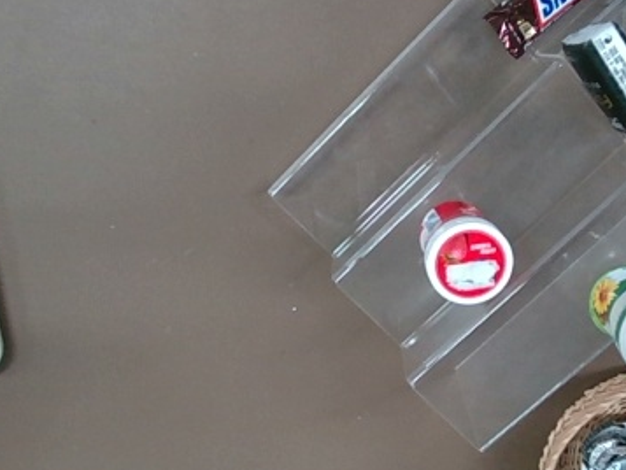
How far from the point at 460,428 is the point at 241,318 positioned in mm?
222

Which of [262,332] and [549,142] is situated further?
[262,332]

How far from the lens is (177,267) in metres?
0.622

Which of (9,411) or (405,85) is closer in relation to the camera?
(405,85)

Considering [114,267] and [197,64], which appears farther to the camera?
[114,267]

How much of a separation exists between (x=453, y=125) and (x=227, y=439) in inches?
14.06

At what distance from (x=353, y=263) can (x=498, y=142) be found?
15.6 centimetres

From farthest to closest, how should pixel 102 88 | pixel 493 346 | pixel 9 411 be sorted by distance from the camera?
1. pixel 9 411
2. pixel 102 88
3. pixel 493 346

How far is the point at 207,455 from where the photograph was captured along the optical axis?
667 mm

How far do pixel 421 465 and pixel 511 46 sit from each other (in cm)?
39.1

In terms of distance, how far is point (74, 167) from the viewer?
0.609 m

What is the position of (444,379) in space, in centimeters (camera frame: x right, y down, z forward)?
(10.8, 11.9, 55.9)

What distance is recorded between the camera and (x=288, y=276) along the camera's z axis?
0.616m

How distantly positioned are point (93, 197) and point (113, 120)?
68 millimetres

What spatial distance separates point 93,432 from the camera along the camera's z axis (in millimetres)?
671

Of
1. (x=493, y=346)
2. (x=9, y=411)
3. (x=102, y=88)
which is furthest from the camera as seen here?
(x=9, y=411)

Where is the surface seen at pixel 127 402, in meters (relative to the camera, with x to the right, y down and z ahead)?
(-0.171, 0.156, 0.660)

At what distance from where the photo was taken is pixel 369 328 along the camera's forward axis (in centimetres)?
62.2

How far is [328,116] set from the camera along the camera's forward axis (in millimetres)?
579

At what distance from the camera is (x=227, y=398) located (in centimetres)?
65.0

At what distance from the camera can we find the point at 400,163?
1.896 feet

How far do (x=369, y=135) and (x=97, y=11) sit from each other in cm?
23.3

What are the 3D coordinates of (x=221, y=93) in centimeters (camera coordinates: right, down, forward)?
(-7.3, -11.5, 58.3)
